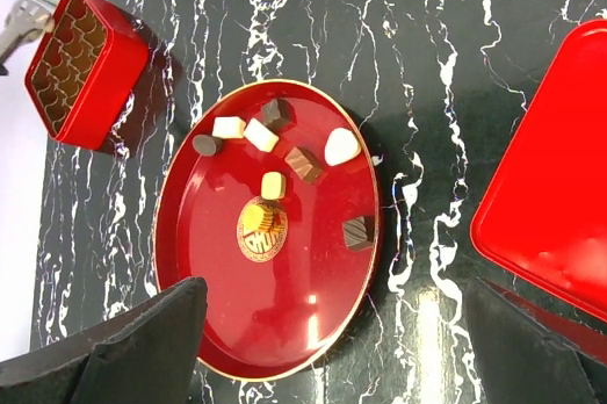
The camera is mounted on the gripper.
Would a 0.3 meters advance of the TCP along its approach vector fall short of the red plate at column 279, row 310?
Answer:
No
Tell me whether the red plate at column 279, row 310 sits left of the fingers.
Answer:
Yes
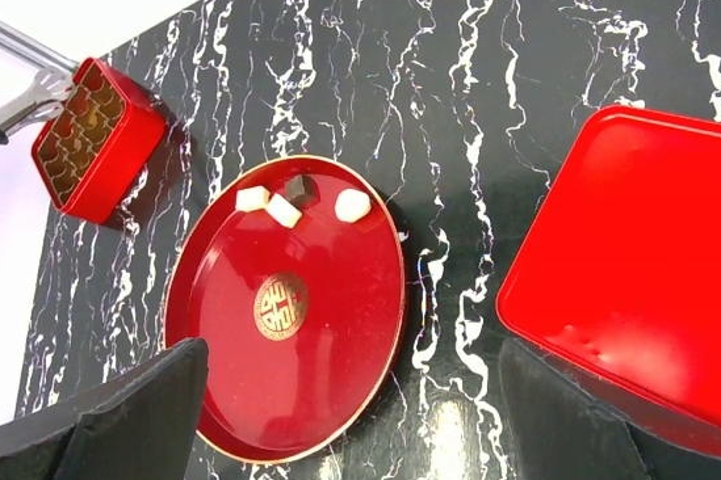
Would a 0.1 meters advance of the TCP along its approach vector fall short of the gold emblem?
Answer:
Yes
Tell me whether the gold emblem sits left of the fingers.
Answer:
Yes
